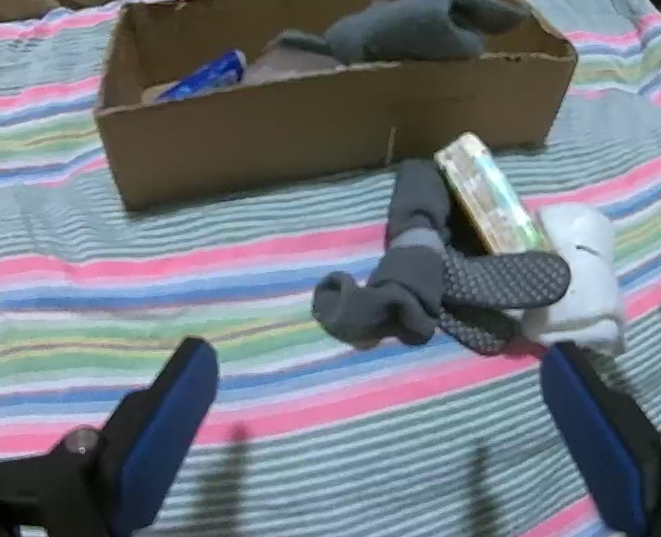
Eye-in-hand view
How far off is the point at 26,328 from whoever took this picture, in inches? approx. 7.1 in
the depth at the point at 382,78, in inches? approx. 7.7 in
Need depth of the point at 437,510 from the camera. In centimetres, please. approx. 16.6 cm
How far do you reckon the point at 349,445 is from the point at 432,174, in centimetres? approx. 12.5 cm
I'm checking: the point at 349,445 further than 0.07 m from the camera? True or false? true
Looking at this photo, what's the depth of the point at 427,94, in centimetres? approx. 21.0 cm
